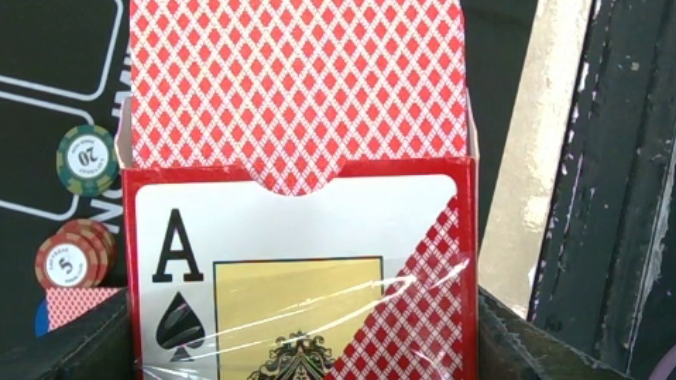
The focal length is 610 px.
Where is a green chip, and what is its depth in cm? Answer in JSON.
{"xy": [85, 156], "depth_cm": 37.2}
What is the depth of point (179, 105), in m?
0.112
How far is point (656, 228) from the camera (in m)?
0.359
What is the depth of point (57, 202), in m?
0.386
